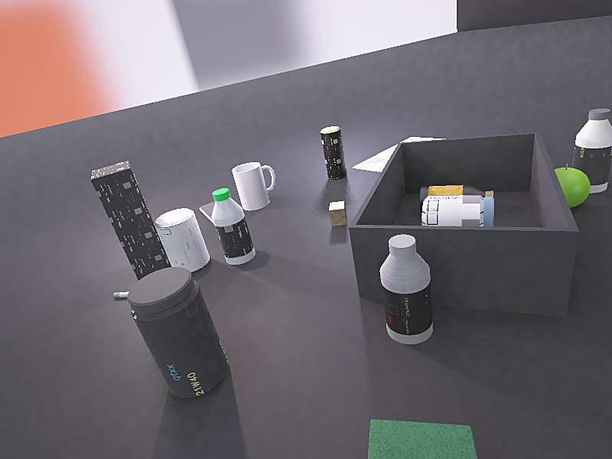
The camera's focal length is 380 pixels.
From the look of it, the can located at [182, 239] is 0.696 m from the camera.
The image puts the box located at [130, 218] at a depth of 0.700 m.
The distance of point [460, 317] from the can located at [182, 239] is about 0.483 m.
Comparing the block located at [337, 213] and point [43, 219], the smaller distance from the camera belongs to the block located at [337, 213].
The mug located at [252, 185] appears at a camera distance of 0.926 m.
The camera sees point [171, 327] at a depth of 0.409 m.
